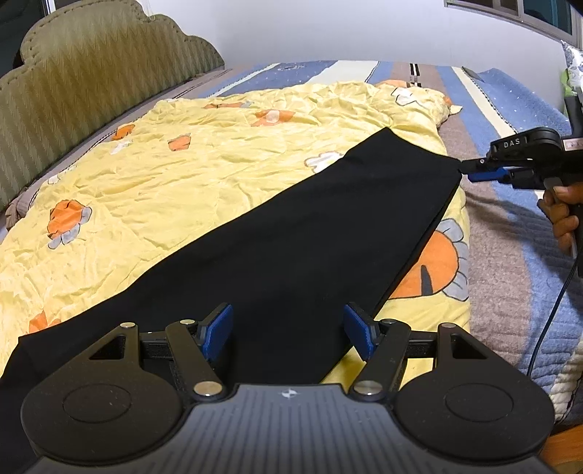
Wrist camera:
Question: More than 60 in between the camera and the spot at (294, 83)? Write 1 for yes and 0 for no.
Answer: 0

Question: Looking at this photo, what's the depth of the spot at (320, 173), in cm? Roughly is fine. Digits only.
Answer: 30

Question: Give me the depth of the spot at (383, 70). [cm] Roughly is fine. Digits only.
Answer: 93

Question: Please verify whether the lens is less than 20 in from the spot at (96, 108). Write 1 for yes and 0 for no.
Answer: 0

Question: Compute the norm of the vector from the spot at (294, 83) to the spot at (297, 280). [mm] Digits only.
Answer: 886

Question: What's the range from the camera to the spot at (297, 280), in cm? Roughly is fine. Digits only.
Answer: 21

